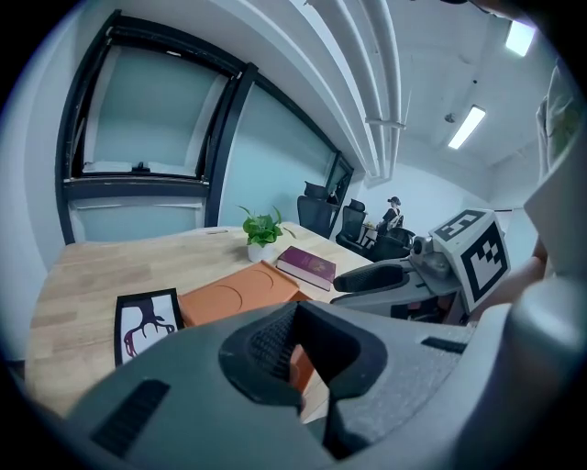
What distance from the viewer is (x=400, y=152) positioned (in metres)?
2.752

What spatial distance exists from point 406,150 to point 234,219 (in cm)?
423.4

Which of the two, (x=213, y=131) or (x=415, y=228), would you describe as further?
(x=415, y=228)

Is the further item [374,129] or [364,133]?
[364,133]

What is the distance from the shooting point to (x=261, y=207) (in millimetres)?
1337

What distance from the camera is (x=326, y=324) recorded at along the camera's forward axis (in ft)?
0.233

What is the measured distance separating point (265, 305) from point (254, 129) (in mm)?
1202

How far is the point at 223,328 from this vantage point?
6.2 centimetres

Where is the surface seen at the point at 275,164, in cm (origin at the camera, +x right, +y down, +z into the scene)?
(-18.7, -66.8, 124.4)

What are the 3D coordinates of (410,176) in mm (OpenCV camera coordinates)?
(2914, -1453, 2755)

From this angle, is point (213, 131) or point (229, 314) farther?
point (213, 131)

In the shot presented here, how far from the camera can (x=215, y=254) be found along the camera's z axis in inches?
18.40

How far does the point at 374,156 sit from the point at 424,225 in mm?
2256

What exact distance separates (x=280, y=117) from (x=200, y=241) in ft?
4.018

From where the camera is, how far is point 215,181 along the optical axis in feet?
2.553

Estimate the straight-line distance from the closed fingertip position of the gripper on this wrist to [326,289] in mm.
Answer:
401

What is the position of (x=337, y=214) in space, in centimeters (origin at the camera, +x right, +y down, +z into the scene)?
(93.5, -44.1, 299.0)

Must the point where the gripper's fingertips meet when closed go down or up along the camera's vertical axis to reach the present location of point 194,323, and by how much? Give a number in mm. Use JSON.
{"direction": "down", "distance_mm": 93}

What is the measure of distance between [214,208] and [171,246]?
0.497 meters

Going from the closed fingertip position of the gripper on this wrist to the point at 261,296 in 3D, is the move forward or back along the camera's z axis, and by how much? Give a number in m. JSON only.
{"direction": "forward", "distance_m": 0.175}

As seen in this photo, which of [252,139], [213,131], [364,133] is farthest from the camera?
[364,133]

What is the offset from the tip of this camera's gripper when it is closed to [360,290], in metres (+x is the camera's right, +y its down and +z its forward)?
(0.089, 0.029, 0.074)

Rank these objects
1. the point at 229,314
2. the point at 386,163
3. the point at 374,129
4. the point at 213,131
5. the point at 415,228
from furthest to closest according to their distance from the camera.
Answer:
the point at 415,228 > the point at 386,163 > the point at 374,129 > the point at 213,131 > the point at 229,314

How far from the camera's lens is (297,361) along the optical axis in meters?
0.227

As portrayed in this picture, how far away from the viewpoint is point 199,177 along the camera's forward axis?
0.828 metres

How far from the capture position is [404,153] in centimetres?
271.0

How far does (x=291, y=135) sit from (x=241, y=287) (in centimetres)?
145.3
